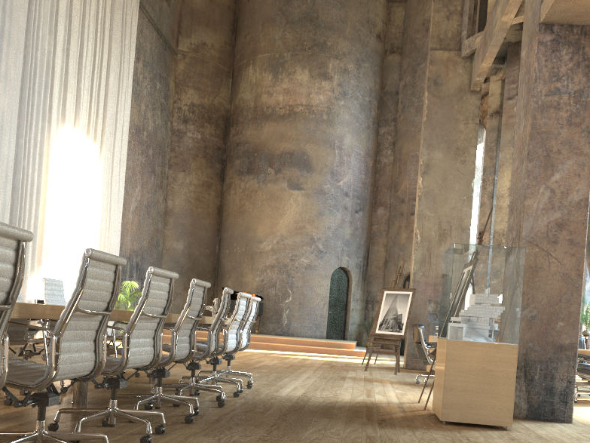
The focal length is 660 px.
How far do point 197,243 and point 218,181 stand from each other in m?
2.29

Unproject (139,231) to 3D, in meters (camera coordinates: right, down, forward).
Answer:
(-4.37, 0.29, 18.87)

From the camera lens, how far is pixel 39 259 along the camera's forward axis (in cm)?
1286

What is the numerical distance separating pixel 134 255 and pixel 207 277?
381cm

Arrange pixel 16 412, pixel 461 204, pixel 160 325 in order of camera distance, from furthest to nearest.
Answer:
pixel 461 204 > pixel 16 412 > pixel 160 325

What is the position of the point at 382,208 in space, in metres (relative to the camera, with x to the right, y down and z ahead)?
(2.89, -0.40, 22.18)

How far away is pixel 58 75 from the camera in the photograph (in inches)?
538

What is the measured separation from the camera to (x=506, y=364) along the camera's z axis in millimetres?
5442

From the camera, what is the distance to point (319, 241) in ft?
67.1

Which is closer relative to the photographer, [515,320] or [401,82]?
[401,82]

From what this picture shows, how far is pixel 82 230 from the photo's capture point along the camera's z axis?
14753 mm

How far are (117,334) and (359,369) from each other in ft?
26.3

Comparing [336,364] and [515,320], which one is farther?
[515,320]

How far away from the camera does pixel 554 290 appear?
638 cm

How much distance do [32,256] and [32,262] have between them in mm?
114

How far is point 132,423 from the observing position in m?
4.34

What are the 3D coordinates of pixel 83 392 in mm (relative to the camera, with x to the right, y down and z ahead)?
(-1670, 1332, 5090)

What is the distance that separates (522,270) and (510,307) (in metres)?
3.04

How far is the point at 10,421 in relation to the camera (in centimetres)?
409

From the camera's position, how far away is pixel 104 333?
331 centimetres

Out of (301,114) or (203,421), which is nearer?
(203,421)

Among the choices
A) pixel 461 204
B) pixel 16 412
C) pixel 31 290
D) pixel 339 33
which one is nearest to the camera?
pixel 16 412

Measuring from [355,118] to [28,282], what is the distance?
12.1m
